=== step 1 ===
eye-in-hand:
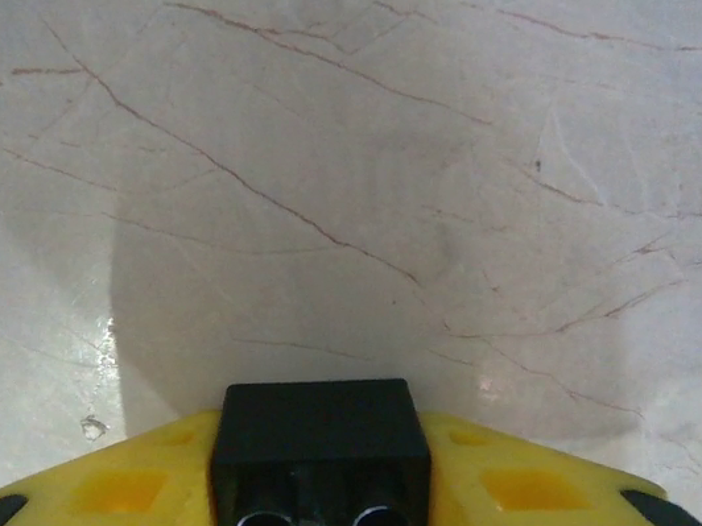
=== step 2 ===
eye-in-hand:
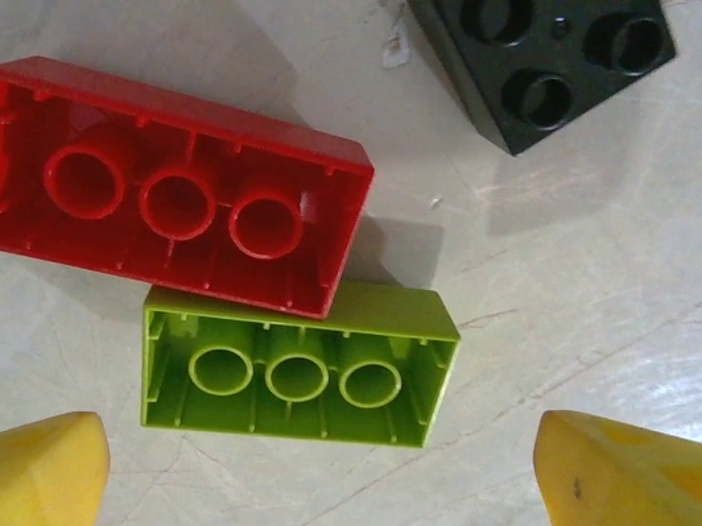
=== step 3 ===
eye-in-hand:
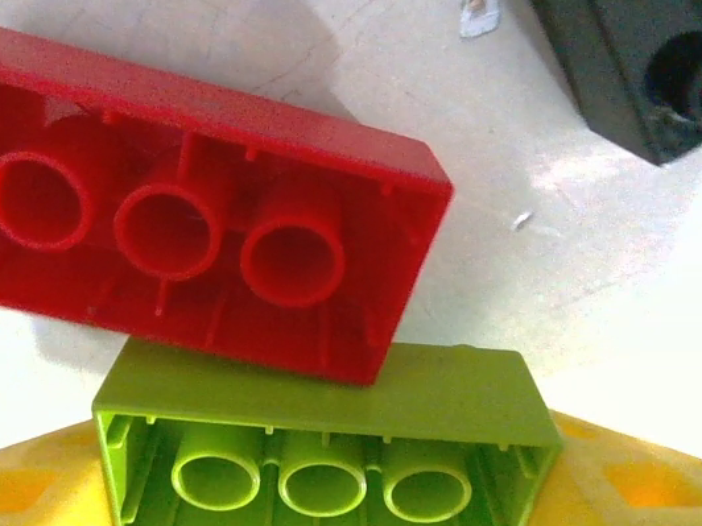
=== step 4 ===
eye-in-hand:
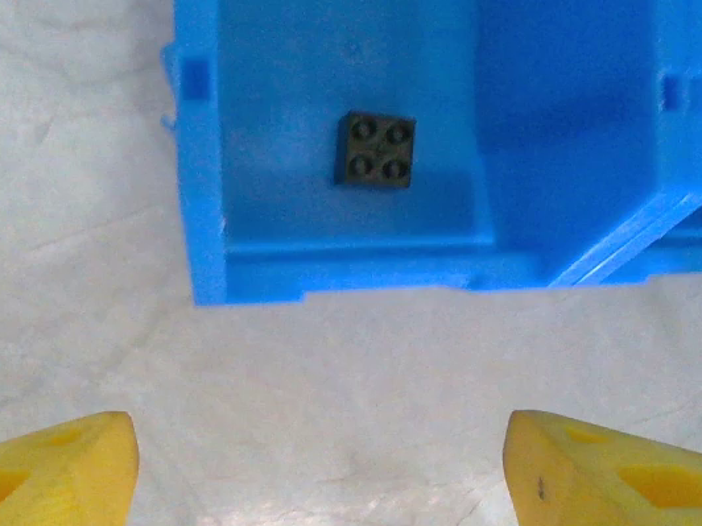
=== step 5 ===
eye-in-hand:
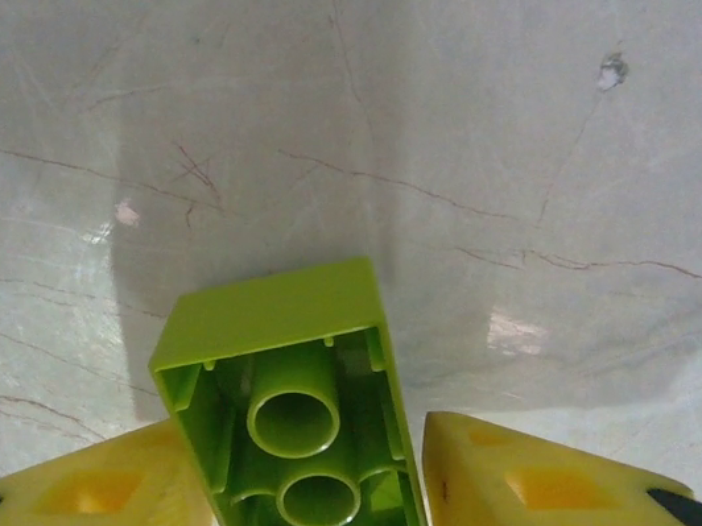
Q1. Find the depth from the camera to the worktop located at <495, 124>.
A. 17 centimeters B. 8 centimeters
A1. B

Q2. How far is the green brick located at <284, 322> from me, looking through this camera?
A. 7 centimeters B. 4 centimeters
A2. A

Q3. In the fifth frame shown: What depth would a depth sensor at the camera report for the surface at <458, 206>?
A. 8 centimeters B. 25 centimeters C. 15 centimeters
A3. A

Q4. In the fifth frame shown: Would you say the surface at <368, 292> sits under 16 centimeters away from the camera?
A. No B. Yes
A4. B

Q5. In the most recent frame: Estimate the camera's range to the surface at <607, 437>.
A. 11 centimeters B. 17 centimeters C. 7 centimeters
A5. A

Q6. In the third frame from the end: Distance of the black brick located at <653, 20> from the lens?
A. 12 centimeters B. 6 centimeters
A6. B

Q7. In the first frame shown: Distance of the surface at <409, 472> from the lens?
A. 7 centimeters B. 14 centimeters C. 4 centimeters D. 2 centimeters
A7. A

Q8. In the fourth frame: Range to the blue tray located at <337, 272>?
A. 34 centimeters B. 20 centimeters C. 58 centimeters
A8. B

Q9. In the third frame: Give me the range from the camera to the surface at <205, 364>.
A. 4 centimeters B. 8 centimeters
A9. B

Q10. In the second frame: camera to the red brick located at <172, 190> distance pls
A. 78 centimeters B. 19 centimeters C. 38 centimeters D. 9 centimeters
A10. D

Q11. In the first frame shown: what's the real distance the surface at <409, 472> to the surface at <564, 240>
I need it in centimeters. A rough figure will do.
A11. 4 centimeters

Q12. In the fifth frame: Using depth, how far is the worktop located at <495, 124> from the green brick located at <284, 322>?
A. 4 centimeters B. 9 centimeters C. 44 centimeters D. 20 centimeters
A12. A

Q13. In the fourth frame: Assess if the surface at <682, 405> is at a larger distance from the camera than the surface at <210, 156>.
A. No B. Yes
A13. B

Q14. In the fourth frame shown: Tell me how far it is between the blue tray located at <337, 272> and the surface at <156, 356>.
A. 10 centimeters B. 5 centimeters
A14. A

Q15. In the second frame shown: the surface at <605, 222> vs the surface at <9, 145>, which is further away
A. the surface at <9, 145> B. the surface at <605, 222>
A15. B

